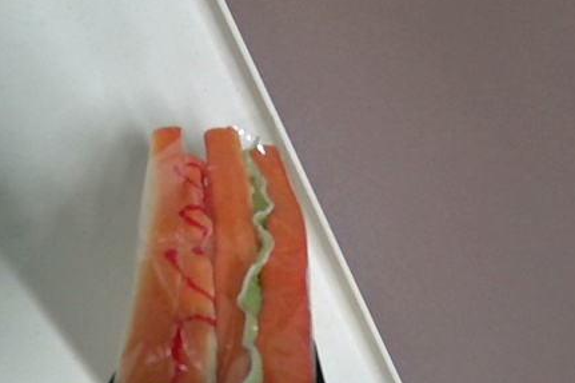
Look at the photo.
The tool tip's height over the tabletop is 9.2 cm.
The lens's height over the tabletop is 24.0 cm.
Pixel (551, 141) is 0.0 cm above the tabletop.
